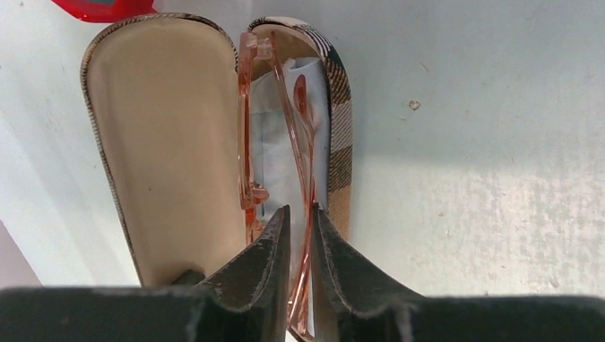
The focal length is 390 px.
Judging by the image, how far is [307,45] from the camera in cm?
13.2

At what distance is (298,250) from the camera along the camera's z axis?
0.166m

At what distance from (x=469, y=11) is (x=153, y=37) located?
10.6 cm

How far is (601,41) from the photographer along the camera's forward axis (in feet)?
0.347

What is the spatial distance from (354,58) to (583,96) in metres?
0.075

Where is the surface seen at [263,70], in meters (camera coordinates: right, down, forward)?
(-0.015, -0.039, 0.149)

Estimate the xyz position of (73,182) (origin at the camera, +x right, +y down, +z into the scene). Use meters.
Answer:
(-0.200, 0.010, 0.335)

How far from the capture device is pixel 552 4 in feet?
0.354

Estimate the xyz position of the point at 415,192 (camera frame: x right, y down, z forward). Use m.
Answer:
(0.046, 0.009, 0.159)

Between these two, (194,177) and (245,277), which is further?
(194,177)

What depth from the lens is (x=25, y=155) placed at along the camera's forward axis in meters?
0.367

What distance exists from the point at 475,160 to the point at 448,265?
52mm

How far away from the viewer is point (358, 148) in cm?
16.4

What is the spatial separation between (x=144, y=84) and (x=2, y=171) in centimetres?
39.5

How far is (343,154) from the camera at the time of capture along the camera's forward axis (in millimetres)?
138

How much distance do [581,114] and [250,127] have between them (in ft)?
0.384

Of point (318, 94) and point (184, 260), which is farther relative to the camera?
point (184, 260)

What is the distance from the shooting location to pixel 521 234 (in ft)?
0.466

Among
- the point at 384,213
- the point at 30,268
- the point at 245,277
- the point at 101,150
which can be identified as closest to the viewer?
the point at 245,277

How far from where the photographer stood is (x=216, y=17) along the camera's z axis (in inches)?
6.79

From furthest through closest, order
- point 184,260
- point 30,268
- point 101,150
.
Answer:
point 30,268
point 184,260
point 101,150

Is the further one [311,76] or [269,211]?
[269,211]
